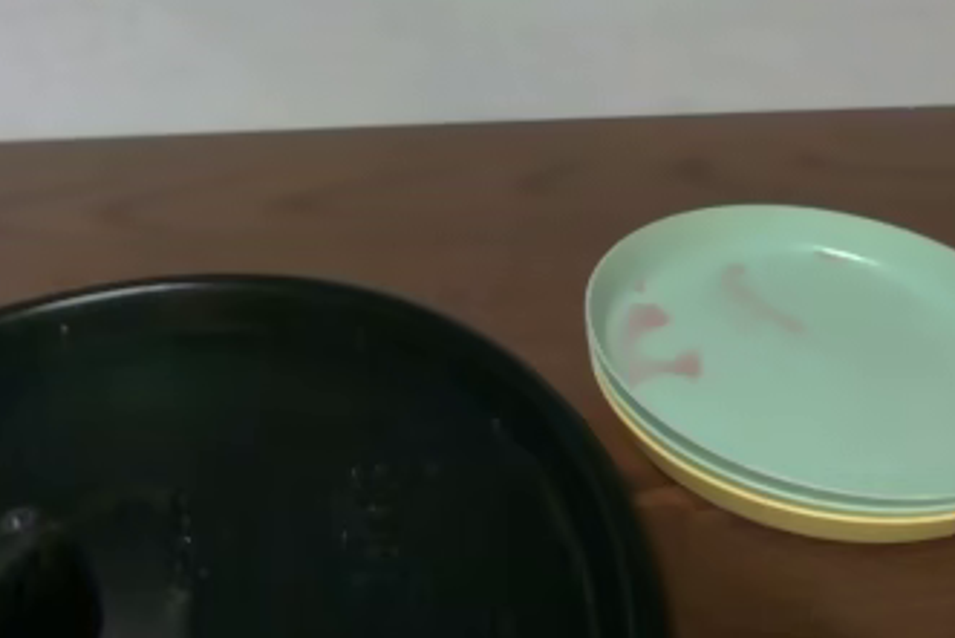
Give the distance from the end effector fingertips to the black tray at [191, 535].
0.26 m

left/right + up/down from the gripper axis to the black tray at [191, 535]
left by 0.11 m; down by 0.15 m

